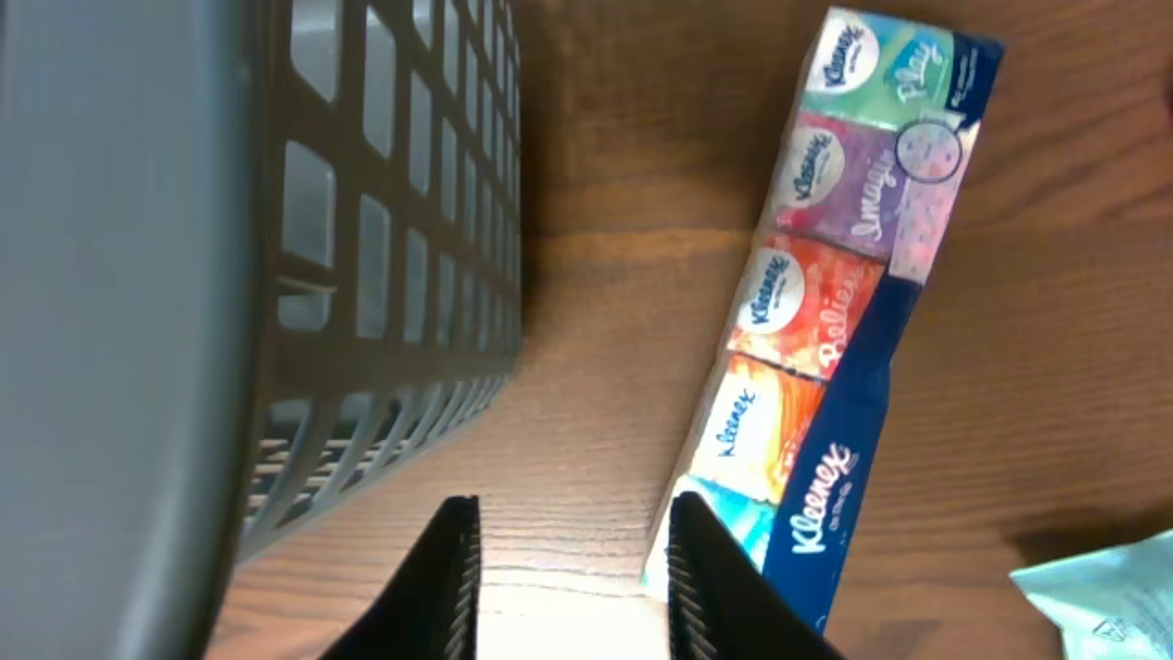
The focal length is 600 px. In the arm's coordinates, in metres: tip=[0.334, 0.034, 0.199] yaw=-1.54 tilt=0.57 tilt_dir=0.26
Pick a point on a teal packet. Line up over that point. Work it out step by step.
Teal packet: at (1102, 593)
Going straight down, the gripper lands at: (644, 448)
Gap right in the image ≈ 0.185 m
Gap up in the image ≈ -0.054 m
Image right, in the arm's axes = (cos(yaw), sin(yaw)) = (cos(-1.54), sin(-1.54)) = (0.031, -1.000)
Image up, in the arm's axes = (-sin(yaw), cos(yaw)) = (1.000, 0.031)
Move = gap right × image right + gap up × image up = 0.185 × (0.031, -1.000) + (-0.054) × (1.000, 0.031) = (-0.048, -0.187) m
Target = tip + move = (0.334, 0.034) + (-0.048, -0.187) = (0.286, -0.153) m
Distance to move = √((-0.048)² + (-0.187)²) = 0.193 m
Lined up before the move (within 0.02 m)? 0.193 ≥ 0.02, so no
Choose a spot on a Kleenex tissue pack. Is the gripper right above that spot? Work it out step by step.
Kleenex tissue pack: at (893, 94)
Going straight down, the gripper lands at: (644, 448)
Gap right in the image ≈ 0.109 m
Gap up in the image ≈ 0.152 m
Image right, in the arm's axes = (cos(yaw), sin(yaw)) = (cos(-1.54), sin(-1.54)) = (0.031, -1.000)
Image up, in the arm's axes = (-sin(yaw), cos(yaw)) = (1.000, 0.031)
Move = gap right × image right + gap up × image up = 0.109 × (0.031, -1.000) + 0.152 × (1.000, 0.031) = (0.155, -0.104) m
Target = tip + move = (0.334, 0.034) + (0.155, -0.104) = (0.489, -0.070) m
Distance to move = √(0.155² + (-0.104)²) = 0.187 m
Lined up (within 0.02 m)? 0.187 ≥ 0.02, so no
